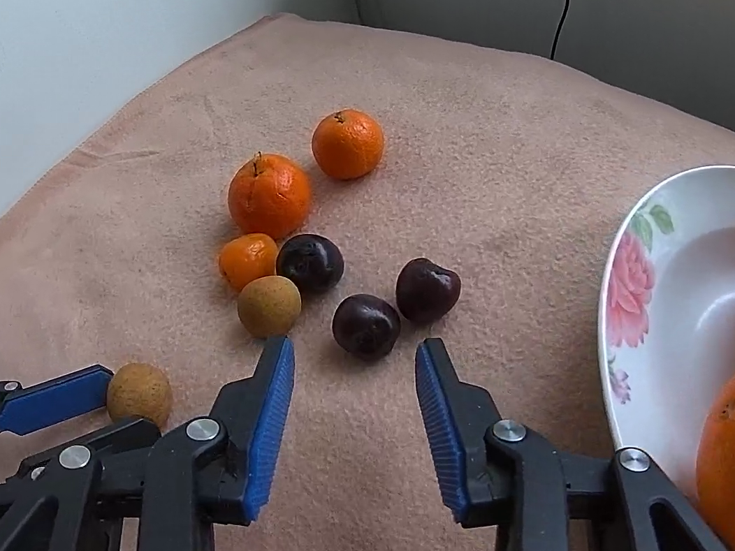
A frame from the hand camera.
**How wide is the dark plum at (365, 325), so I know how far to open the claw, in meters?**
0.025m

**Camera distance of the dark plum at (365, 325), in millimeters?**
149mm

